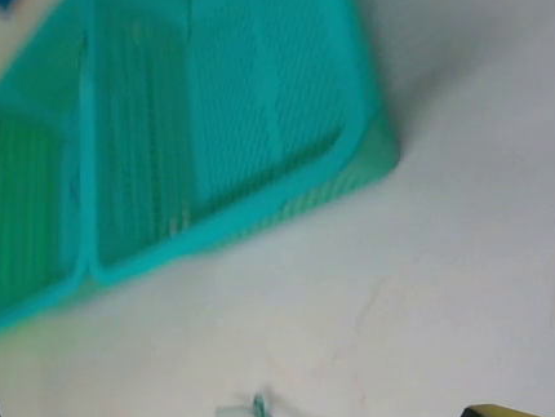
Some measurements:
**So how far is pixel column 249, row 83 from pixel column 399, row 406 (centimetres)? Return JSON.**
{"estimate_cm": 30.0}

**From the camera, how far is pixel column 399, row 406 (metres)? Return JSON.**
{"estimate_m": 0.317}

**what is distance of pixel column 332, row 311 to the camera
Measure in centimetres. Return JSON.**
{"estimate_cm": 36.3}

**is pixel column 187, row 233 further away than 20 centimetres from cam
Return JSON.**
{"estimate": true}

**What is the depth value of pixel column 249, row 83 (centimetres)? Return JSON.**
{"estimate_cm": 47.1}

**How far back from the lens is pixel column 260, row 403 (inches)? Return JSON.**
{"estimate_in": 15.1}

